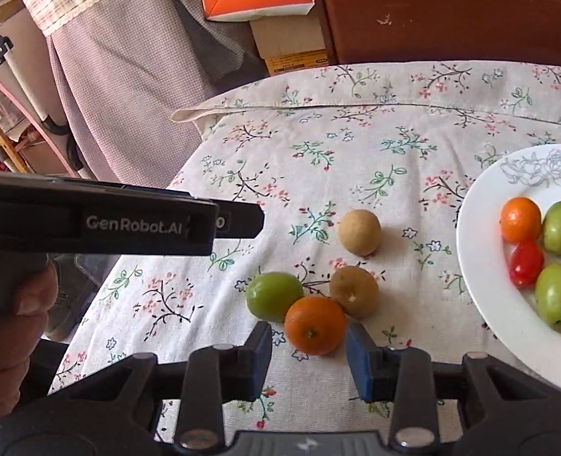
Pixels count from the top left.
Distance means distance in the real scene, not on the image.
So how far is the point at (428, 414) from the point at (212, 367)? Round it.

5 cm or so.

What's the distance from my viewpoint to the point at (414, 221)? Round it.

Maybe 23 cm.

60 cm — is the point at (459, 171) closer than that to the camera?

yes

